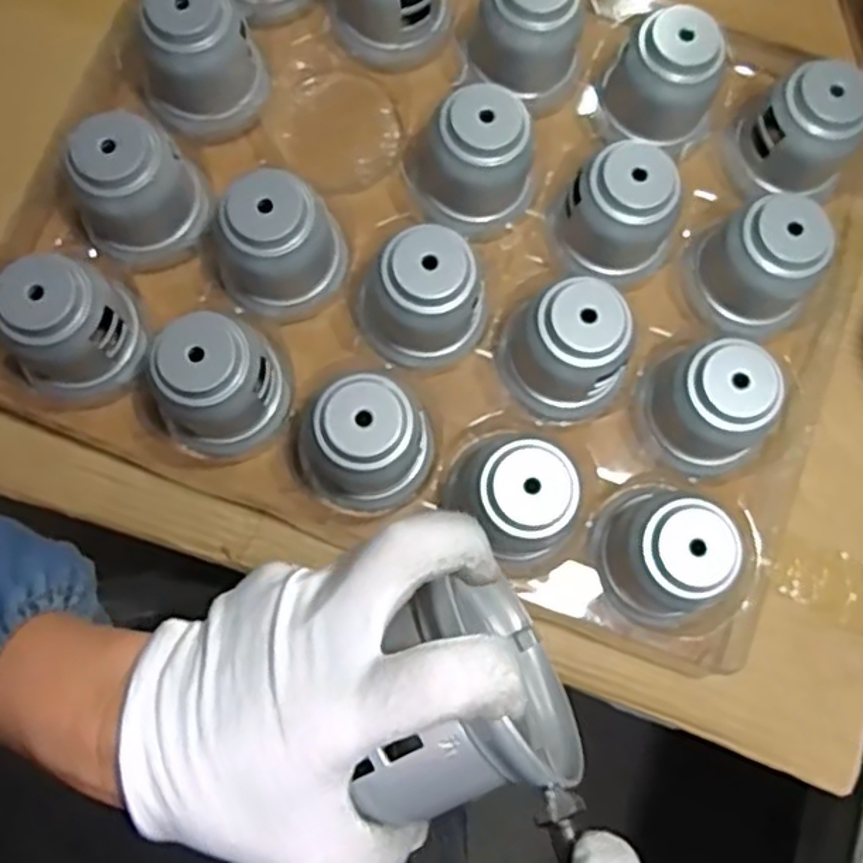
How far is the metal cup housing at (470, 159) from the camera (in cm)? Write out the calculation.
Edges: (472, 83), (472, 237)
True size ≈ 10.7 cm
Size in the image = 237 - 83 = 154 px
Focal length ≈ 820 px
Distance from the camera = focal length · true size / size in the image = 820 · 10.7 / 154 = 57.0 cm
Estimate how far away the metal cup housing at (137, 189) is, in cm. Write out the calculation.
Edges: (137, 113), (137, 268)
True size ≈ 10.5 cm
Size in the image = 268 - 113 = 155 px
Distance from the camera = focal length · true size / size in the image = 820 · 10.5 / 155 = 55.5 cm
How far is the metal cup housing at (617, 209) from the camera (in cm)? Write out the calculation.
Edges: (617, 141), (617, 279)
True size ≈ 9.5 cm
Size in the image = 279 - 141 = 138 px
Distance from the camera = focal length · true size / size in the image = 820 · 9.5 / 138 = 56.4 cm
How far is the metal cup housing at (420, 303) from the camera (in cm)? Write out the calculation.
Edges: (420, 223), (419, 367)
True size ≈ 9.6 cm
Size in the image = √((420 - 419)² + (367 - 223)²) = 144 px
Distance from the camera = focal length · true size / size in the image = 820 · 9.6 / 144 = 54.7 cm
